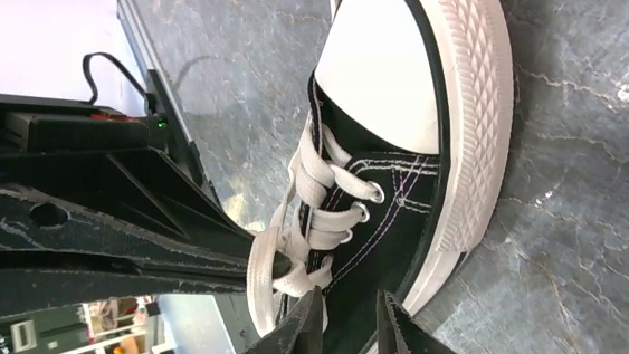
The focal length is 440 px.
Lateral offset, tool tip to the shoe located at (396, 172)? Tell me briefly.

Looks like 1.6 cm to the right.

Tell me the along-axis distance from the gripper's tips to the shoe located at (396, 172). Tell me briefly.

Close to 3.4 cm.

